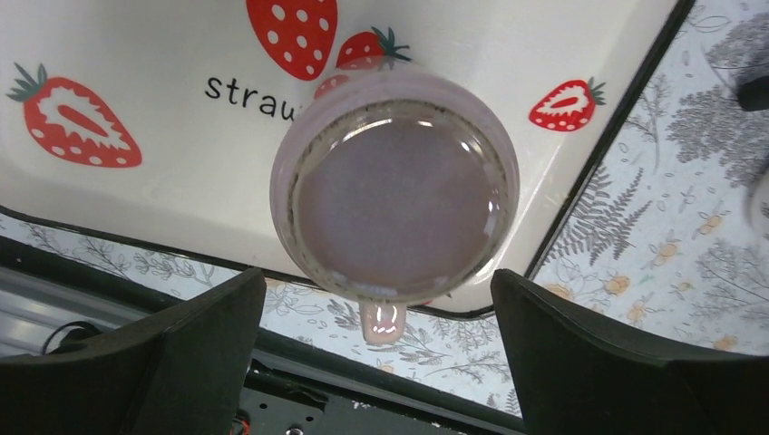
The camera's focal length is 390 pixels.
> What's the depth to the mug at (394, 180)?
(A) 24 centimeters (B) 6 centimeters (C) 46 centimeters (D) 12 centimeters
(D)
